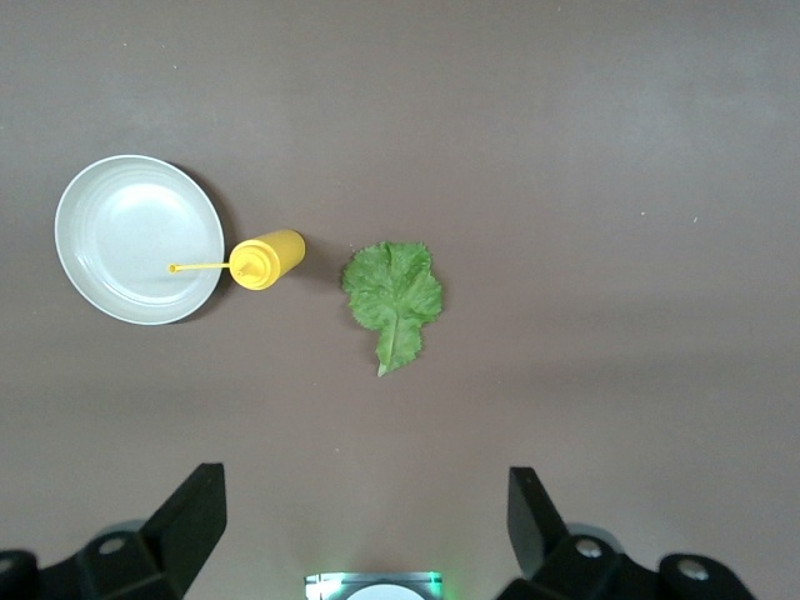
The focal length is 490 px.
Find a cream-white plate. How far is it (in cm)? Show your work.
Pixel: (134, 215)
Edges: (55, 240), (223, 240)
Span in the image = 223 − 55 = 168 px
Physical span ≈ 19.3 cm
Distance = focal length × physical span / span in the image = 490 × 19.3 / 168 = 56.3 cm
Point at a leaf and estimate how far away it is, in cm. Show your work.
Pixel: (393, 290)
Edges: (375, 245), (419, 350)
Span in the image = √((419 − 375)² + (350 − 245)²) = 114 px
Physical span ≈ 14.0 cm
Distance = focal length × physical span / span in the image = 490 × 14.0 / 114 = 60.2 cm
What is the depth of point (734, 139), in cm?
55.9
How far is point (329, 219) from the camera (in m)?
0.581
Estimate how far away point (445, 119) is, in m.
0.555
